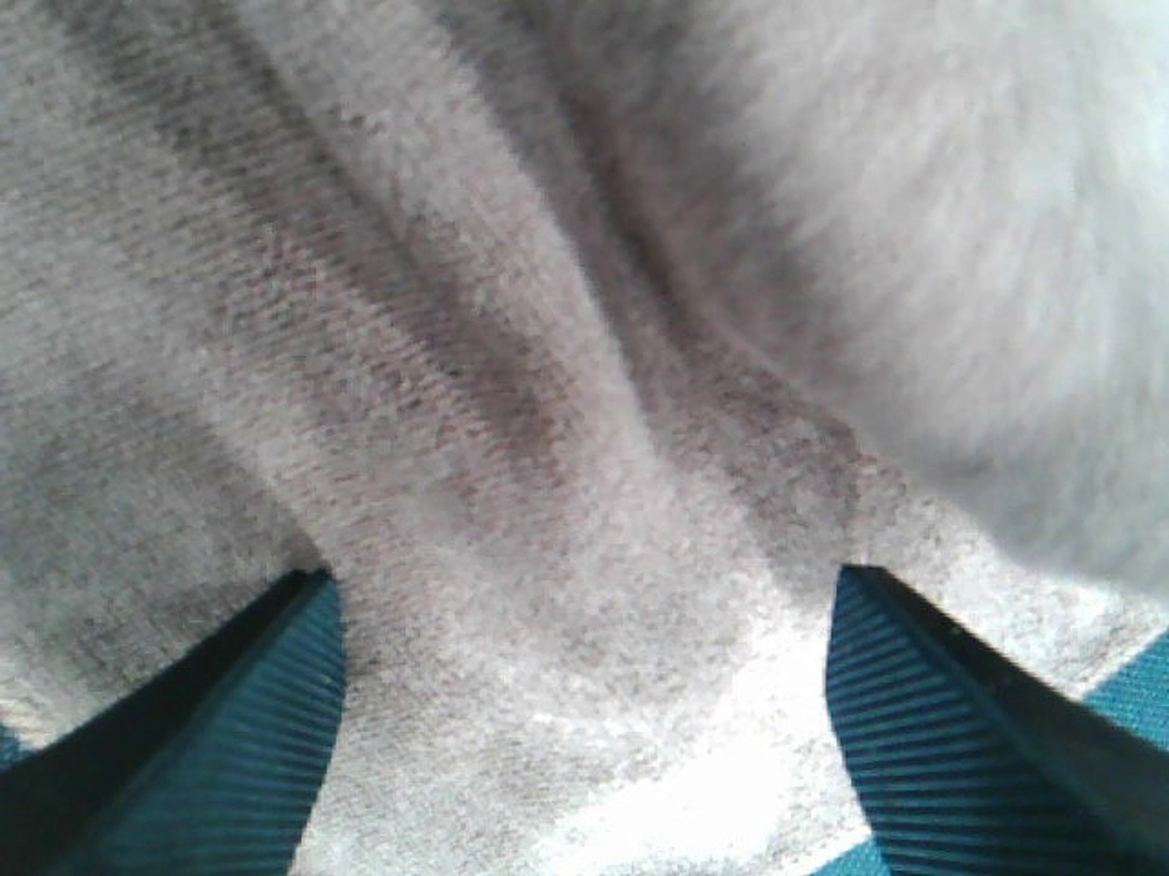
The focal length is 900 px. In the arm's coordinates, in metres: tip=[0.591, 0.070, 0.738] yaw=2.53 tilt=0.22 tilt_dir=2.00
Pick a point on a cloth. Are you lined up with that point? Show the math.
Cloth: pixel (550, 418)
Spot straight below the gripper: (572, 607)
Offset right in the picture ≈ -0.003 m
Offset up in the picture ≈ 0.029 m
Picture right, in the arm's axes = (cos(yaw), sin(yaw)) = (cos(2.53), sin(2.53)) = (-0.819, 0.574)
Picture up, in the arm's axes = (-sin(yaw), cos(yaw)) = (-0.574, -0.819)
Move = offset right × picture right + offset up × picture up = -0.003 × (-0.819, 0.574) + 0.029 × (-0.574, -0.819) = (-0.014, -0.025) m
Target = tip + move = (0.591, 0.070) + (-0.014, -0.025) = (0.577, 0.045) m
Distance to move = √((-0.014)² + (-0.025)²) = 0.029 m
Lined up (within 0.02 m)? 0.029 ≥ 0.02, so no
